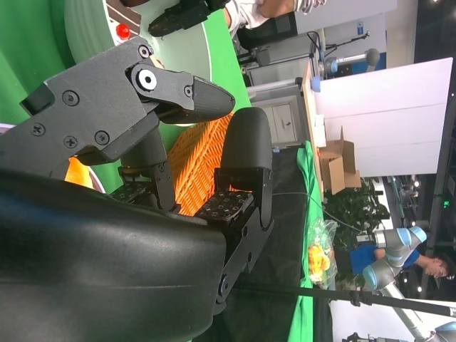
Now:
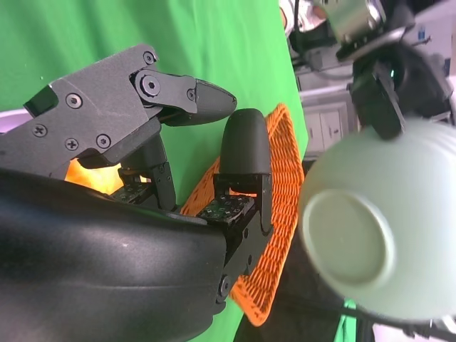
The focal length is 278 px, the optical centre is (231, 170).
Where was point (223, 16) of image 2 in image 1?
hidden
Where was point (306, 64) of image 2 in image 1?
[254, 60]
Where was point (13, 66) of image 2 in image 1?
out of view
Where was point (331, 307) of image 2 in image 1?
[289, 289]
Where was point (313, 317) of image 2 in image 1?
[273, 300]
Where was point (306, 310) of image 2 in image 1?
[266, 294]
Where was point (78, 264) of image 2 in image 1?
on the gripper
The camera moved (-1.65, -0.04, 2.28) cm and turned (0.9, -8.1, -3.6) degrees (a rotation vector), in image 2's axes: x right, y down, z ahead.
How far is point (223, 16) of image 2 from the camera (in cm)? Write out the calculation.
Same point in image 1: hidden, so can't triangulate
Depth ≈ 46.0 cm
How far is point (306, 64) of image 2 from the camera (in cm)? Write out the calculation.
Same point in image 1: (254, 60)
Lens distortion: small
With the camera's turn undone = (254, 60) rotated by (-0.9, 8.1, 3.6) degrees = (301, 65)
Parallax in x = 301 - 306 = -5 px, too small to triangulate
Depth ≈ 126.2 cm
